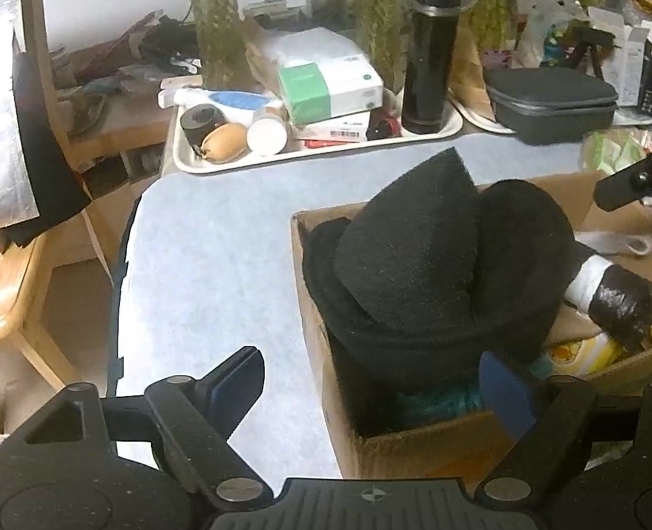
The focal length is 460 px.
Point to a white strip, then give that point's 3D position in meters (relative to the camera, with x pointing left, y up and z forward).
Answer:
(620, 243), at (-0.223, 0.015, 0.292)

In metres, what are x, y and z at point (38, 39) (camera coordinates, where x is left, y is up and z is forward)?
(0.491, 0.365, 0.573)

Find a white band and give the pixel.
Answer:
[587, 282]

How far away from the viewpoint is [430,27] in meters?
0.518

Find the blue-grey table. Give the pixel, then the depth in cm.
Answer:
[206,236], 51.5 cm

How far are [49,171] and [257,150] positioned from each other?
34.0 cm

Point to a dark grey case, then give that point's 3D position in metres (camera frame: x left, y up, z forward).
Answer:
(553, 102), at (-0.320, 0.232, 0.555)

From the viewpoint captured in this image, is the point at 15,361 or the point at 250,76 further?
the point at 15,361

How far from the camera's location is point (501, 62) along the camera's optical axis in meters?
0.712

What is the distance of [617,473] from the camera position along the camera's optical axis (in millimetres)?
55

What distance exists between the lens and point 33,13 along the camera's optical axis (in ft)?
1.763

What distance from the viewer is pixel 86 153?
0.866 m

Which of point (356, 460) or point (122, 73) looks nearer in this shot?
point (356, 460)

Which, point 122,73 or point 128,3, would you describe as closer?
point 122,73

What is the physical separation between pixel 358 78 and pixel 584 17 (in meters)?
0.496

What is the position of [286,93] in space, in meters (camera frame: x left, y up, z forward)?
(0.056, 0.227, 0.574)

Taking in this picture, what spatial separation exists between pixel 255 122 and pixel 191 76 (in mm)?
295

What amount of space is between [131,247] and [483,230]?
0.425m

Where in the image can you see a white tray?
(316, 150)

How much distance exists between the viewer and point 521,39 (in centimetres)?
78.8

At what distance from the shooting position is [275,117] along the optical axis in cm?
56.8

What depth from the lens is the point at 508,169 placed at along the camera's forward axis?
0.578 m

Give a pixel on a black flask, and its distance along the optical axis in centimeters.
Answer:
(428,53), 54.8 centimeters
